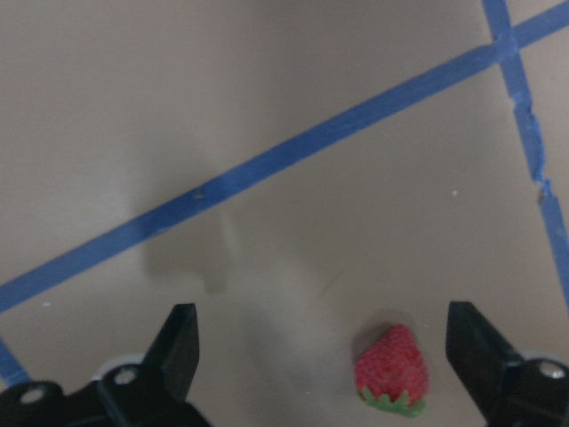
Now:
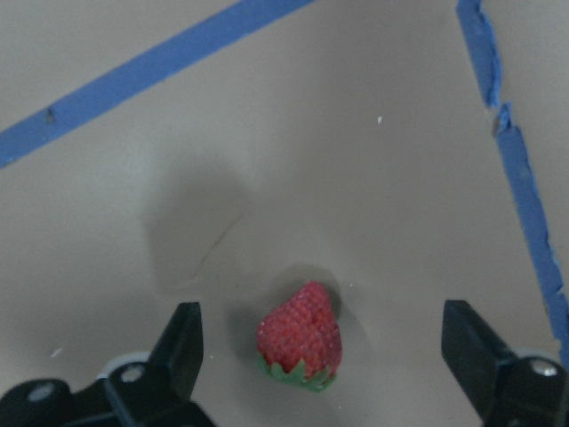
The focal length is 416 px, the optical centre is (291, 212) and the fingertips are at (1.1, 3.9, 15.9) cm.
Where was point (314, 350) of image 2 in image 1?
[415, 383]
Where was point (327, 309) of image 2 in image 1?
[416, 346]
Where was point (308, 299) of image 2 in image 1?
[401, 340]
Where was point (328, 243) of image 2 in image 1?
[409, 291]
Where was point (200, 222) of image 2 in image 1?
[311, 277]
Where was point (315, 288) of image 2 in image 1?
[403, 330]
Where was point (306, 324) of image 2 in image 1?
[406, 362]
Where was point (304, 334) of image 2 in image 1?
[405, 370]
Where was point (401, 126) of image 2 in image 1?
[470, 198]
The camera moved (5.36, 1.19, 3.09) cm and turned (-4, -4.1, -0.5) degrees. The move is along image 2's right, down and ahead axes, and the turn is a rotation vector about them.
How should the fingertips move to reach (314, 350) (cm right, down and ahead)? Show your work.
Match in image 1: (415, 383)
Lens distortion: small
Corrected for the turn = (415, 383) rotated by (4, 4.1, 0.5) degrees = (443, 355)
Shift in x = 443 - 314 = 129 px
Pixels from centre = 443 - 291 = 152 px
Depth = (focal length * move right - pixels from centre * move ahead) / shift = (416 * 5.36 - 152 * 3.09) / 129 = (2229.76 - 469.68) / 129 = 1760.08 / 129 = 13.6 cm
Right of the camera = (x - centre x) * depth / focal length = (314 - 291) * 13.6 / 416 = 0.8 cm
Down from the camera = (y - centre y) * depth / focal length = (350 - 212) * 13.6 / 416 = 4.5 cm
From the fingertips = (right, down, depth) - fingertips = (0.8, 4.5, 13.6) - (1.1, 3.9, 15.9) = (-0.3, 0.6, -2.3) cm
Between the fingers? yes
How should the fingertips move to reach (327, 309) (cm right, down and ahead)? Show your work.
Match in image 1: (416, 346)
Lens distortion: small
Corrected for the turn = (416, 346) rotated by (4, 4.1, 0.5) degrees = (445, 319)
Shift in x = 445 - 327 = 118 px
Pixels from centre = 445 - 291 = 154 px
Depth = (focal length * move right - pixels from centre * move ahead) / shift = (416 * 5.36 - 154 * 3.09) / 118 = (2229.76 - 475.86) / 118 = 1753.9 / 118 = 14.9 cm
Right of the camera = (x - centre x) * depth / focal length = (327 - 291) * 14.9 / 416 = 1.3 cm
Down from the camera = (y - centre y) * depth / focal length = (309 - 212) * 14.9 / 416 = 3.5 cm
From the fingertips = (right, down, depth) - fingertips = (1.3, 3.5, 14.9) - (1.1, 3.9, 15.9) = (0.2, -0.4, -1.0) cm
Between the fingers? yes
